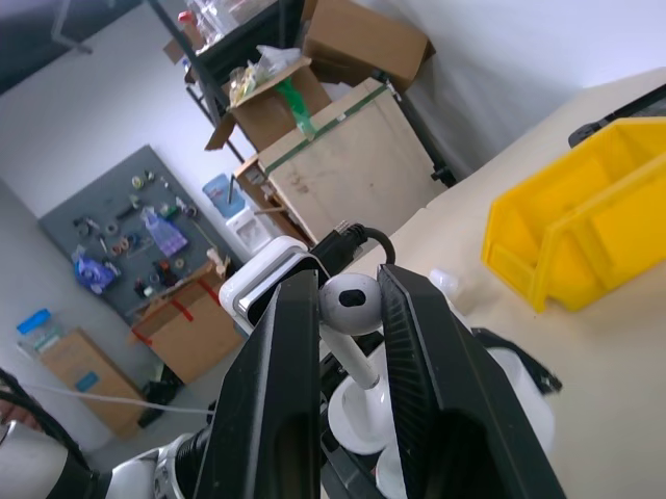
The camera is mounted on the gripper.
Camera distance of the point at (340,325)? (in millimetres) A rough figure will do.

I'd estimate 100mm.

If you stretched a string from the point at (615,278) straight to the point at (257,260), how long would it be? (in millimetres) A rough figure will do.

280mm

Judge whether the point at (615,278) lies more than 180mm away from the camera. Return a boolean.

True

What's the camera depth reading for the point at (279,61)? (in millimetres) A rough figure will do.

Maybe 1054mm.

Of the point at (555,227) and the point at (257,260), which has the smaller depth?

Closer: the point at (257,260)

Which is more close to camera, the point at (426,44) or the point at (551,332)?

The point at (551,332) sits closer.

